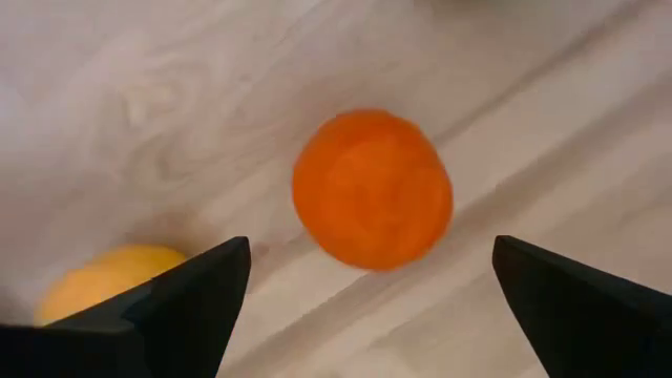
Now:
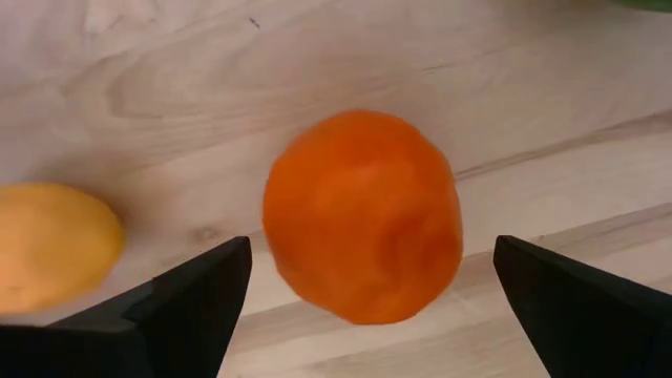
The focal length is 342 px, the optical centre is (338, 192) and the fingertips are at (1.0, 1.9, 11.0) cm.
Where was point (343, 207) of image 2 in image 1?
[351, 181]
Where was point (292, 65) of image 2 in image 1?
[282, 101]
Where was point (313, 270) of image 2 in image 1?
[344, 237]
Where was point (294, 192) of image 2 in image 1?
[314, 181]
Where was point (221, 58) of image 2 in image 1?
[229, 113]
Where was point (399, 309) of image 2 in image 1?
[414, 247]
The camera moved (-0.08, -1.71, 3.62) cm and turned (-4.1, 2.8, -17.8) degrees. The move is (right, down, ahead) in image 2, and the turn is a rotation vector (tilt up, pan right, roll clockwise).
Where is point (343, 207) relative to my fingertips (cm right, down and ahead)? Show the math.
Match in image 1: (351, 181)
Lens distortion: small
Corrected for the turn = (351, 181) rotated by (4.1, -2.8, 17.8) degrees = (341, 159)
Disparity in y = 159 - 207 = -48 px
Pixels from centre = 159 - 192 = -33 px
Depth = (focal length * move down - pixels from centre * move ahead) / disparity = (342 * (-1.71) - (-33) * 3.62) / (-48) = (-584.82 - (-119.46)) / (-48) = -465.36 / (-48) = 9.7 cm
Right of the camera = (x - centre x) * depth / focal length = (343 - 338) * 9.7 / 342 = 0.1 cm
Down from the camera = (y - centre y) * depth / focal length = (207 - 192) * 9.7 / 342 = 0.4 cm
From the fingertips = (right, down, depth) - fingertips = (0.1, 0.4, 9.7) - (1.0, 1.9, 11.0) = (-0.9, -1.5, -1.3) cm
Would closing now pinch that exact spot? no
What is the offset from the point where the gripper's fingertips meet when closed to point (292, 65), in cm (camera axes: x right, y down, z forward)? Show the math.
Match in image 1: (282, 101)
Lens distortion: small
Corrected for the turn = (282, 101) rotated by (4.1, -2.8, 17.8) degrees = (299, 58)
Disparity in x = 299 - 292 = 7 px, too small to triangulate
Estimated depth: about 13.8 cm
Right of the camera = (x - centre x) * depth / focal length = (292 - 338) * 13.8 / 342 = -1.9 cm
Down from the camera = (y - centre y) * depth / focal length = (65 - 192) * 13.8 / 342 = -5.1 cm
From the fingertips = (right, down, depth) - fingertips = (-1.9, -5.1, 13.8) - (1.0, 1.9, 11.0) = (-2.9, -7.0, 2.8) cm
Would closing now pinch that exact spot? no
